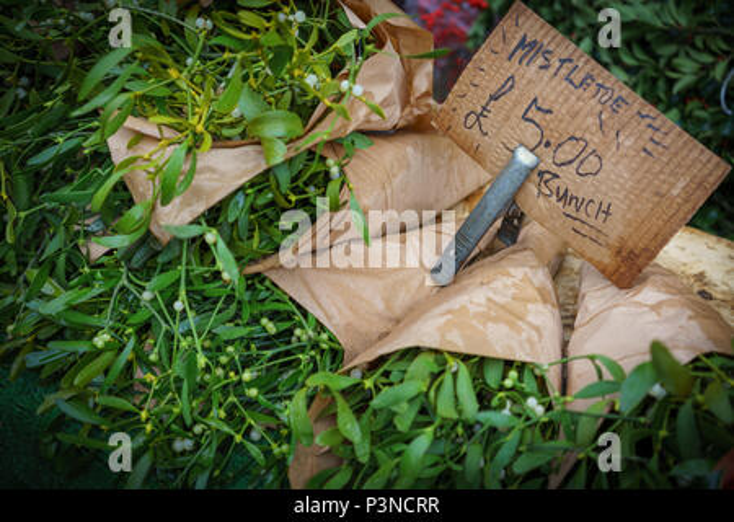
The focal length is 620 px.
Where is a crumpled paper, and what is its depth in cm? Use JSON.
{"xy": [433, 315], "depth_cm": 48.6}
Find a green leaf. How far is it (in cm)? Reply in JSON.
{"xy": [172, 173], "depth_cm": 43.8}
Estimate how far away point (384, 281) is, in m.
0.530
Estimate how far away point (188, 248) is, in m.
0.515
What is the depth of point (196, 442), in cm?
50.7
